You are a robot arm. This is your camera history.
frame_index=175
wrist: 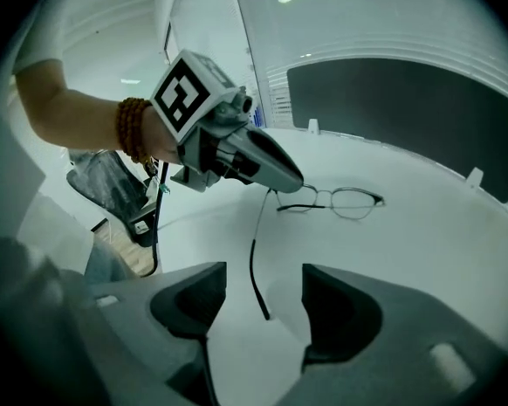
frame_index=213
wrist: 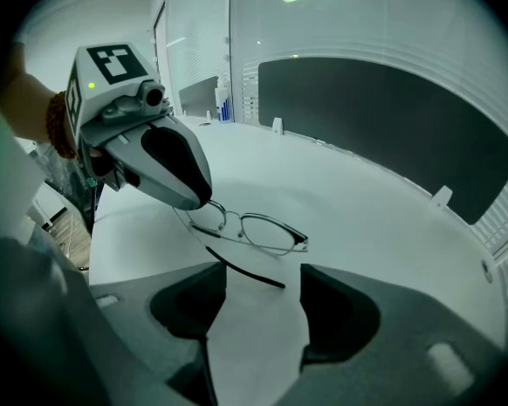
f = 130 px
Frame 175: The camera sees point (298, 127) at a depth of 493 mm.
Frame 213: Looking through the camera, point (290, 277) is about 124 mm away.
